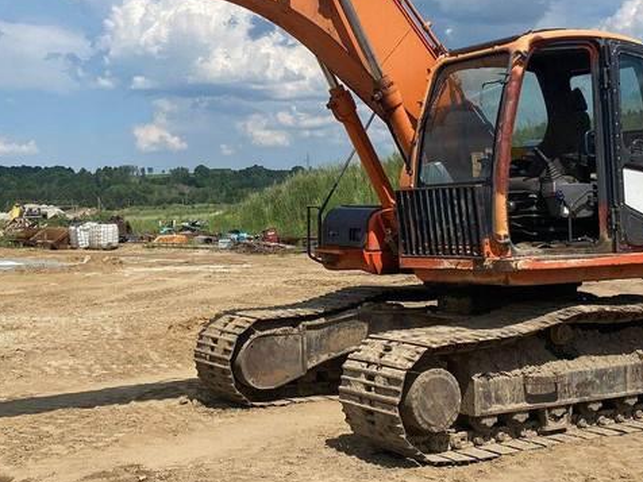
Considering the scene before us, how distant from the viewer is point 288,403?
874 cm

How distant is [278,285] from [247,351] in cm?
979

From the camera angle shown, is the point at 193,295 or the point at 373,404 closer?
the point at 373,404

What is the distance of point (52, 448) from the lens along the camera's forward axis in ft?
24.3

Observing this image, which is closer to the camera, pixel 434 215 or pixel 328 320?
pixel 434 215

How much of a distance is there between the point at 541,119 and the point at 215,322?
3213mm

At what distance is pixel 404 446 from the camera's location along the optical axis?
676cm

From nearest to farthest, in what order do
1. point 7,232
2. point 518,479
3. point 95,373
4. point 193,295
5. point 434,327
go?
point 518,479 → point 434,327 → point 95,373 → point 193,295 → point 7,232

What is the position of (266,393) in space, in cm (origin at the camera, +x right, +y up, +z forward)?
(-44, -122, 866)

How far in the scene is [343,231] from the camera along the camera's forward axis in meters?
8.56

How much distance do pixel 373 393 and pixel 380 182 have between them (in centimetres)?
232

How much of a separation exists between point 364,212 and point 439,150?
0.94 m

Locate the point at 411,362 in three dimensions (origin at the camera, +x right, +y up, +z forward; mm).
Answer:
(556, -746, 6662)

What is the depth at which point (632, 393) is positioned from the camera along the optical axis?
7.80 metres

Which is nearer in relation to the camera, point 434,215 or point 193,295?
point 434,215

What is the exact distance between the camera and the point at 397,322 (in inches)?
347

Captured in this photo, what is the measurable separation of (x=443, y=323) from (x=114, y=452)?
272 cm

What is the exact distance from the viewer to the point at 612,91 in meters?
7.49

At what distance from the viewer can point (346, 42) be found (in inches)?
317

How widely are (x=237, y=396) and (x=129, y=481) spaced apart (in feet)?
6.71

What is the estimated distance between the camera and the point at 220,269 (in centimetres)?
2263

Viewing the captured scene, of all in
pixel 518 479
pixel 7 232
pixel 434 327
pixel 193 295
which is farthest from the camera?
pixel 7 232

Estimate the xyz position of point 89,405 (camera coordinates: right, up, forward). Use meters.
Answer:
(-1.94, -1.37, 8.92)
